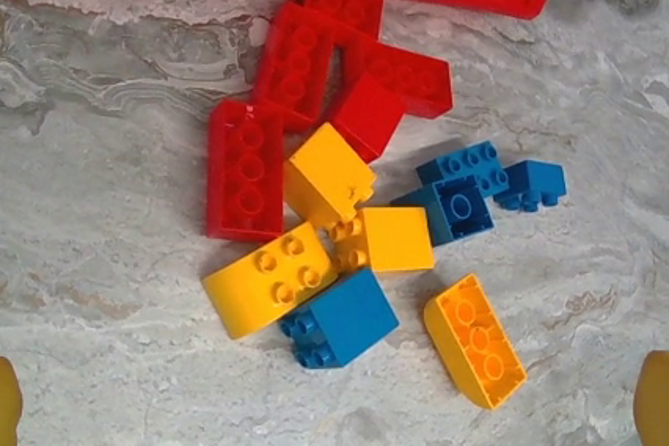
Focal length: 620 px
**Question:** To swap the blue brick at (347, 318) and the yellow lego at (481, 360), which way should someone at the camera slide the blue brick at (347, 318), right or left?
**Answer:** right

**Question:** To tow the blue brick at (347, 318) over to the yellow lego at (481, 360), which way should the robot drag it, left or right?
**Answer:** right

